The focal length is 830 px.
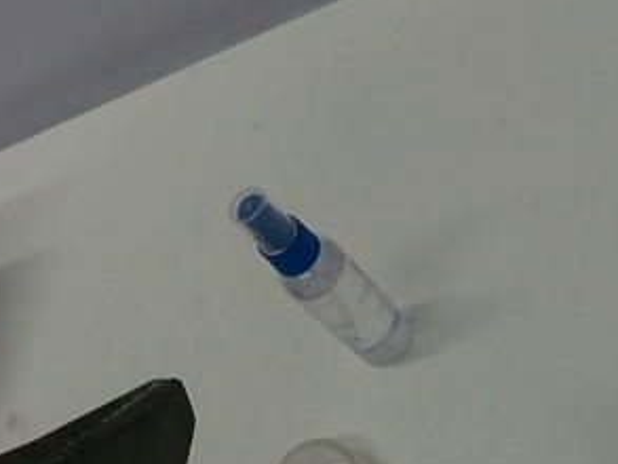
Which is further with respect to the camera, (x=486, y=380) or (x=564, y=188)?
(x=564, y=188)

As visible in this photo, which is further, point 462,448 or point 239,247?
point 239,247

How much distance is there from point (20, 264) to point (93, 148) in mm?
102

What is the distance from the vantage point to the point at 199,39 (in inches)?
26.76

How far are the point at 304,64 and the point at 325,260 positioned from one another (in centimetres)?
25.6

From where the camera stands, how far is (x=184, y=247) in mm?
550

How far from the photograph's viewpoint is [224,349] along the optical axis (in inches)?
19.16

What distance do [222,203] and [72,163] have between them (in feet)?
0.543

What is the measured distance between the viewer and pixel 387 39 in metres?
0.560

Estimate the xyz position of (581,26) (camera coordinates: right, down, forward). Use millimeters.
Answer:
(160, -122, 480)

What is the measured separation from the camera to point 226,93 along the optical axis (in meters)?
0.614

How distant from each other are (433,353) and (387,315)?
33 millimetres

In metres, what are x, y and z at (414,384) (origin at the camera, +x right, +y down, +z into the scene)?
(0.053, 0.076, 0.410)

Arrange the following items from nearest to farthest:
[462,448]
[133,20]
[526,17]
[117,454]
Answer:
[117,454] → [462,448] → [526,17] → [133,20]

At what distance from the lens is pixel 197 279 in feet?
1.735

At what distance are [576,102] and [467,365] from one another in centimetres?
16.4

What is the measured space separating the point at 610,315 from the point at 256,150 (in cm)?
27.4

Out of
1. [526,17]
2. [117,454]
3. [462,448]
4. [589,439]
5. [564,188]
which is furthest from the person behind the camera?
[526,17]

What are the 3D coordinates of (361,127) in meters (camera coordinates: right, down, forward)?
(0.034, -0.065, 0.527)

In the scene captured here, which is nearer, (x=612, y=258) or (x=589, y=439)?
(x=589, y=439)

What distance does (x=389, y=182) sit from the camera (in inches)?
19.32

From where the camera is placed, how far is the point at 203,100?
2.042ft

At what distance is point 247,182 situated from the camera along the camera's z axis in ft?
1.811
